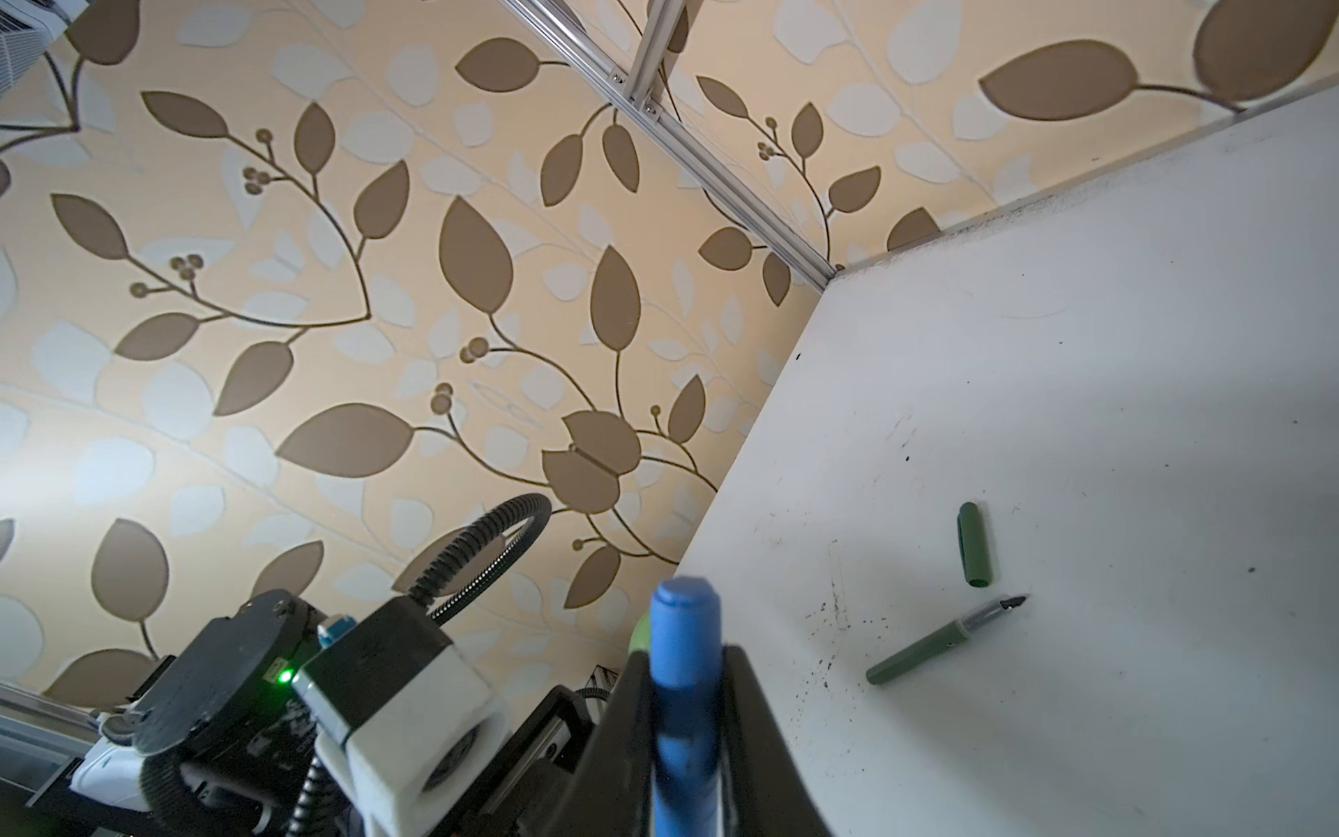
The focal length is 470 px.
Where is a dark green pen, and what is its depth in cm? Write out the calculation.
Location: (959, 629)
Edges: (867, 679), (1026, 596)
Span in pixels = sqrt((1026 - 867)**2 + (679 - 596)**2) = 179 px
Actual span ~ 12.1 cm
Distance from the camera = focal length * actual span / span in pixels = 470 * 12.1 / 179 = 31.8 cm
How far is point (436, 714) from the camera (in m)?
0.12
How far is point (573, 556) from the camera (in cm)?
73.5
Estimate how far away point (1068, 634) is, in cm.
26.7
